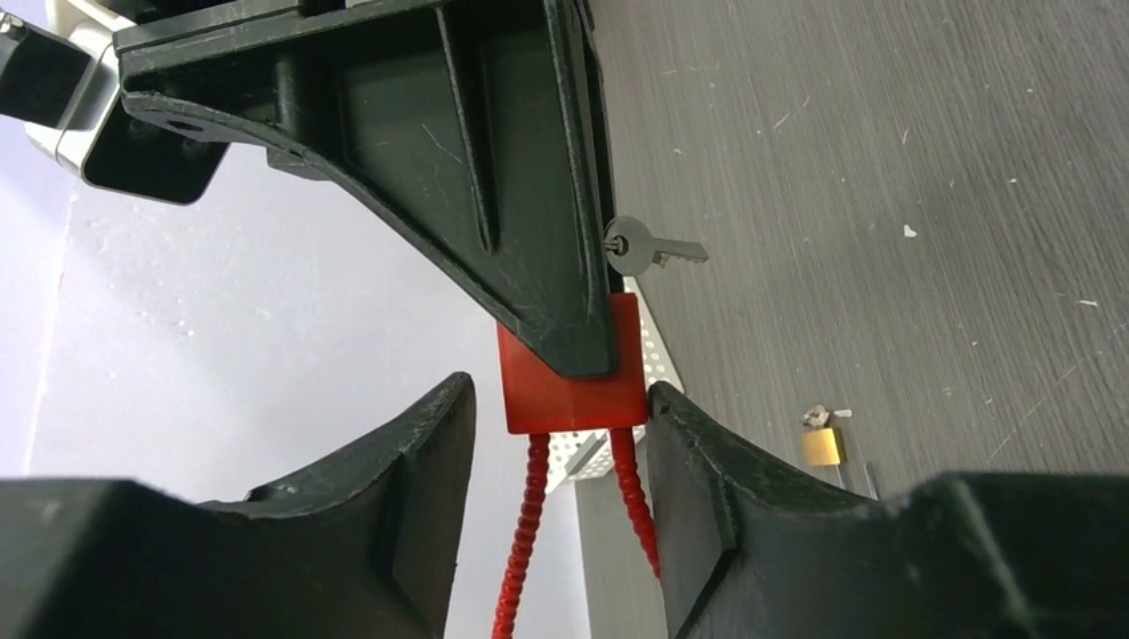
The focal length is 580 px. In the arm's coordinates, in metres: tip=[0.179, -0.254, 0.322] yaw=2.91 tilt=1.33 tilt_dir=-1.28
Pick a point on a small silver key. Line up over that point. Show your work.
Small silver key: pixel (637, 249)
Spot straight below the gripper: (1114, 393)
Error right in the picture ≈ 0.027 m, ignoring height (the point only appears left of the landing spot because of the viewpoint)
Error up in the picture ≈ 0.032 m
Picture right, in the arm's axes = (cos(yaw), sin(yaw)) = (cos(2.91), sin(2.91)) = (-0.973, 0.230)
Picture up, in the arm's axes = (-sin(yaw), cos(yaw)) = (-0.230, -0.973)
Move = error right · picture right + error up · picture up = 0.027 · (-0.973, 0.230) + 0.032 · (-0.230, -0.973) = (-0.034, -0.025) m
New position = tip + move = (0.179, -0.254) + (-0.034, -0.025) = (0.145, -0.279) m
Length of the move = √((-0.034)² + (-0.025)²) = 0.042 m
Lined up to begin with (within 0.02 m)? 0.042 ≥ 0.02, so no
